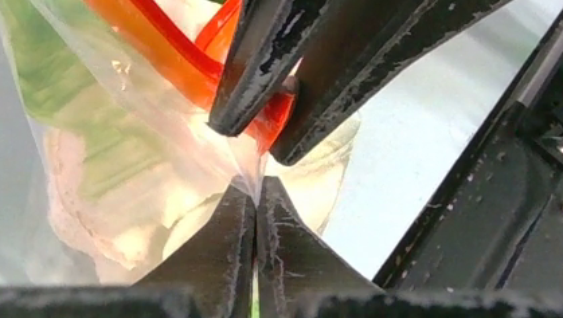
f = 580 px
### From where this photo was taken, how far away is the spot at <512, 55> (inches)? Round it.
20in

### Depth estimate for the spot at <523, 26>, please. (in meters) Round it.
0.54m

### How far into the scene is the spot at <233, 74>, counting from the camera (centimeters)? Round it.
12cm

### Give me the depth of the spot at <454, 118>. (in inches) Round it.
18in

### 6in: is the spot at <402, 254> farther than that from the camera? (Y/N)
Y

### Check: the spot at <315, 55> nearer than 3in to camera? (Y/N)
N

